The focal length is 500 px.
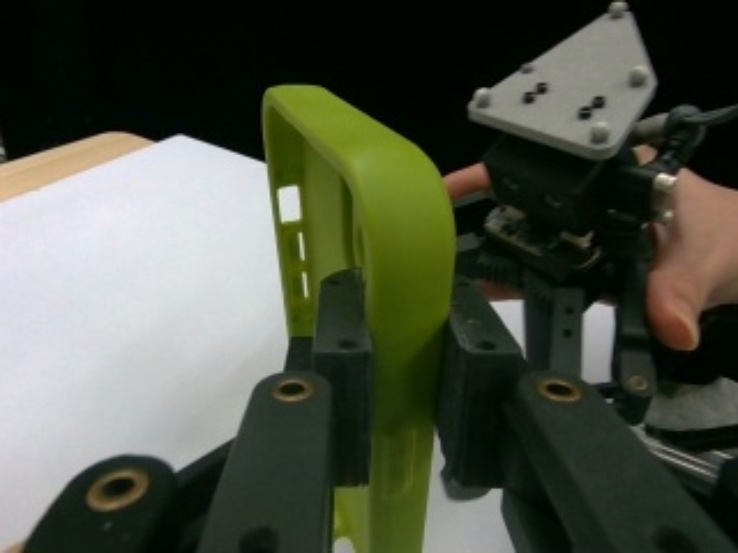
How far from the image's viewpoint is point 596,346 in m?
0.372

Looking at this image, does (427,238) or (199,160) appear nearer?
(427,238)

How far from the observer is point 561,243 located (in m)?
0.200

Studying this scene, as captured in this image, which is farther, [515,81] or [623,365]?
[515,81]

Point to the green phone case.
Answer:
(372, 231)

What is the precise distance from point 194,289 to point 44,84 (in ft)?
4.020

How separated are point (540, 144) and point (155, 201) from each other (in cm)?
36.6

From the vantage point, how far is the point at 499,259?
21.6 centimetres

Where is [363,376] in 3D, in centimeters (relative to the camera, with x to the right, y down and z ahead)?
(-0.1, 1.5, 7.6)

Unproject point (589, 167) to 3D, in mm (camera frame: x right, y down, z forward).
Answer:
(78, -39, 179)

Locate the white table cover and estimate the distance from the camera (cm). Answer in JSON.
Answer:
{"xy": [72, 312], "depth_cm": 31.3}

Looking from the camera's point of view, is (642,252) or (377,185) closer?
(377,185)

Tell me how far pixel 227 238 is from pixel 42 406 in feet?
0.667

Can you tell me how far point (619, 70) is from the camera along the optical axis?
18.1cm

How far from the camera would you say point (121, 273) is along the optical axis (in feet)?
1.165

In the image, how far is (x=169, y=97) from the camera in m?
1.260

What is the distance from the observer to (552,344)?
18.2 centimetres

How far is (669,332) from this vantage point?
0.627 feet

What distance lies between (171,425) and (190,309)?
3.87 inches
